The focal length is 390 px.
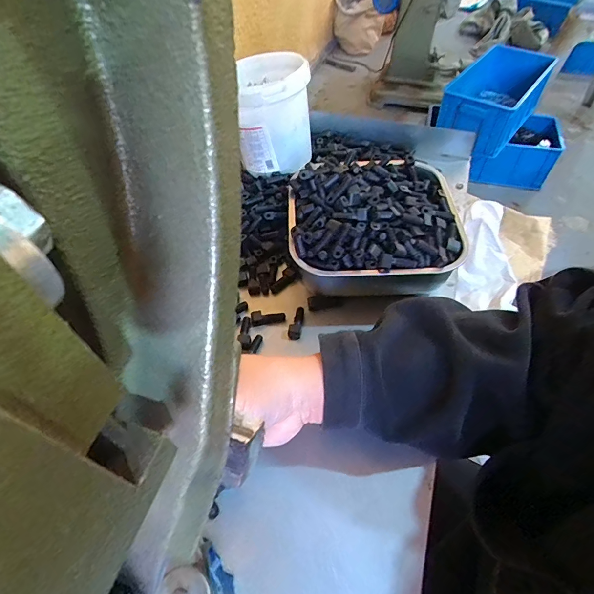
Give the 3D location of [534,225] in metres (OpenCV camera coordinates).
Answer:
(0.909, -0.273, 1.476)

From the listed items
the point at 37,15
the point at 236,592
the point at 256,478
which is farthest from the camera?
the point at 256,478

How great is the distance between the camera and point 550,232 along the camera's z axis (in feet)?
4.964

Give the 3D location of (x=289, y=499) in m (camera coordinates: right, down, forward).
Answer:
(-0.006, 0.160, 0.303)

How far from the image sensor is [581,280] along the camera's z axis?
0.302 meters

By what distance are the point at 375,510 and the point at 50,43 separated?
1.084 feet

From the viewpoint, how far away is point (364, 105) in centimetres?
238.9

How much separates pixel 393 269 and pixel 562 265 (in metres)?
1.548

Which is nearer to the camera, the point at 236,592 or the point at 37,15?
the point at 37,15

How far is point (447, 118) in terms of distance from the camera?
65.54 inches

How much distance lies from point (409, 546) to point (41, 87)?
0.336m

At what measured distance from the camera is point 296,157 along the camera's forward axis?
1.737ft

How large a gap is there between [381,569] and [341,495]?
5.4 centimetres

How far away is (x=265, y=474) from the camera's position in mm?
314

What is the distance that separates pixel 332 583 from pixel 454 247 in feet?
0.987

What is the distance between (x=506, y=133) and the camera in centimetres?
166.8

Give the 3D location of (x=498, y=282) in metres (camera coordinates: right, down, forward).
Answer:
(0.730, -0.052, 1.391)

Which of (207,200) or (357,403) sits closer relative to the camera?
(207,200)

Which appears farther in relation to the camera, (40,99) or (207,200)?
(207,200)

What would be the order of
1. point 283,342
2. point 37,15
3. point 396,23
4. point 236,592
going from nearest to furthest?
point 37,15
point 236,592
point 283,342
point 396,23

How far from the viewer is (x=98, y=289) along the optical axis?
10.4 cm

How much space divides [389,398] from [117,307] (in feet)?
0.709

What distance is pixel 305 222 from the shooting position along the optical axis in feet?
1.341
